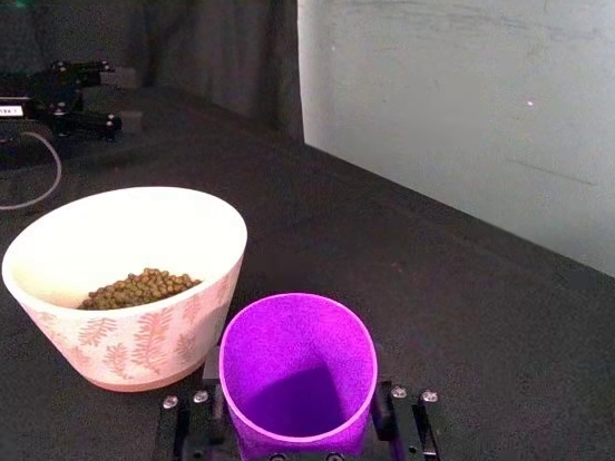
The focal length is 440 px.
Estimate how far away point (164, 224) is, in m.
0.310
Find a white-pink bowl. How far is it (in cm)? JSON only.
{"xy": [149, 339], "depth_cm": 21.2}
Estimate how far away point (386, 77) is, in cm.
81.2
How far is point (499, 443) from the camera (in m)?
0.220
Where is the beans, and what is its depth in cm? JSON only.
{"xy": [138, 288], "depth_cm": 30.1}
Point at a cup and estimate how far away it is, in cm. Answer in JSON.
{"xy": [298, 380], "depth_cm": 16.8}
